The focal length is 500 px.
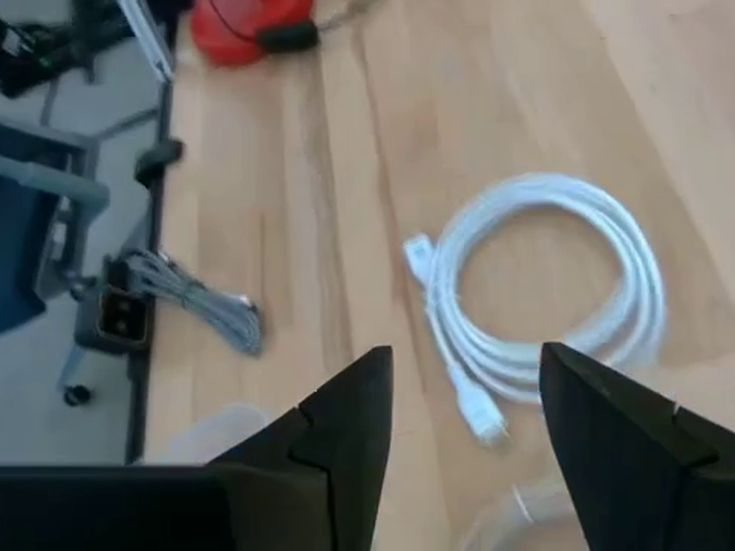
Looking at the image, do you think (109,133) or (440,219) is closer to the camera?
(440,219)

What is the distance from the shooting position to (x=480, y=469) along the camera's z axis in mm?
284

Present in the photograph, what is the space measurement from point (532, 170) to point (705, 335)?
0.517ft

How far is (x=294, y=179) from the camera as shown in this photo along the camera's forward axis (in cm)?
44.5

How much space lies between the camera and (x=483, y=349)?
30.4 cm

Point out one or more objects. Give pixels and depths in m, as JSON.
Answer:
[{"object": "coil", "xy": [556, 291], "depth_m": 0.306}]

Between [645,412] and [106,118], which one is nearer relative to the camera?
[645,412]

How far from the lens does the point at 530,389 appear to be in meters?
0.290

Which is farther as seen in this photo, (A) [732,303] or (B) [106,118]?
(B) [106,118]

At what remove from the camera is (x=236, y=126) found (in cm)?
51.2

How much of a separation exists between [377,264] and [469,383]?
11.7 cm

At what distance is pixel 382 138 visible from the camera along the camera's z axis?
421mm

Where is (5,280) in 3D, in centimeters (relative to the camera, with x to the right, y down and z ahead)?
(-74.9, 1.2, 110.2)

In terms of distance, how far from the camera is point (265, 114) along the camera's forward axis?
19.68 inches

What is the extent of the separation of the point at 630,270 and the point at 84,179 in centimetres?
128.2

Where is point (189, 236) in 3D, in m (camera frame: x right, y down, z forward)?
(-0.163, -0.036, 0.475)

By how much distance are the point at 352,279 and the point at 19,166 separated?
1.053 m

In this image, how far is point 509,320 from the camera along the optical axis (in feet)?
1.024
